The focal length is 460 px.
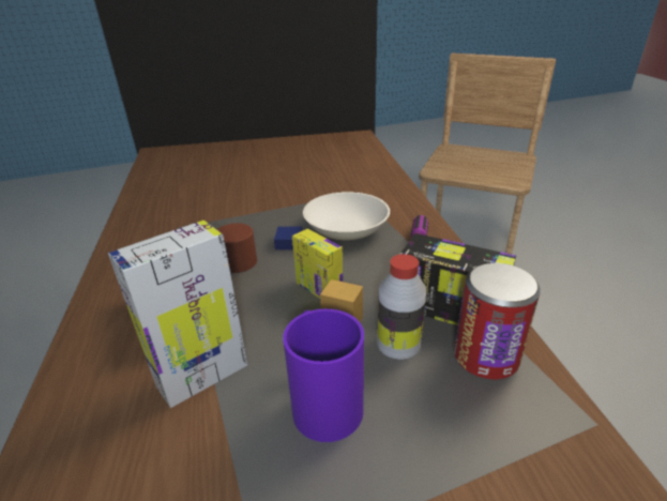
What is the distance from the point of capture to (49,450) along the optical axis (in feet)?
1.457

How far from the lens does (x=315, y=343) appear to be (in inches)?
18.17

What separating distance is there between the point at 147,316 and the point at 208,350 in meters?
0.085

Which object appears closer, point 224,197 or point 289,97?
point 224,197

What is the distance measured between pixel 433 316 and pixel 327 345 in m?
0.180

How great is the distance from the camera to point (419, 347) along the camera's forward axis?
1.756ft

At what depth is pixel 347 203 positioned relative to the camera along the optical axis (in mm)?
832

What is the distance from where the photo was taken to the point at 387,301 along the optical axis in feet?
1.621

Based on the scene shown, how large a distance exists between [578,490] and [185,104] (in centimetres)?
109.4

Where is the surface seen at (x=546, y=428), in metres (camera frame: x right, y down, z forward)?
(0.210, 0.176, 0.441)

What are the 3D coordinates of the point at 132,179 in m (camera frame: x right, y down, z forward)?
(-0.426, -0.150, 1.005)

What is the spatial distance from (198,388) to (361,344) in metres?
0.203

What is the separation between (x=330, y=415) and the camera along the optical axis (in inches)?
16.45

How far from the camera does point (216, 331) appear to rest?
1.572ft

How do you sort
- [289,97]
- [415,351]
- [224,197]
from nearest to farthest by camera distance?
[415,351]
[224,197]
[289,97]

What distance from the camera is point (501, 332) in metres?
0.456

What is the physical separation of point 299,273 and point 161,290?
0.251 meters

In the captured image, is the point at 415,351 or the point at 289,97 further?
the point at 289,97

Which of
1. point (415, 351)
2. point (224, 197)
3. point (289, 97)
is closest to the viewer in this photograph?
point (415, 351)

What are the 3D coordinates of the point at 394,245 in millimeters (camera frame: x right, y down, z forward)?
(99, -7, 744)

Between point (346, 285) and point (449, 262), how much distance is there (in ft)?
0.418

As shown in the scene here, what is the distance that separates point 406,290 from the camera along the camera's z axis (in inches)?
19.09
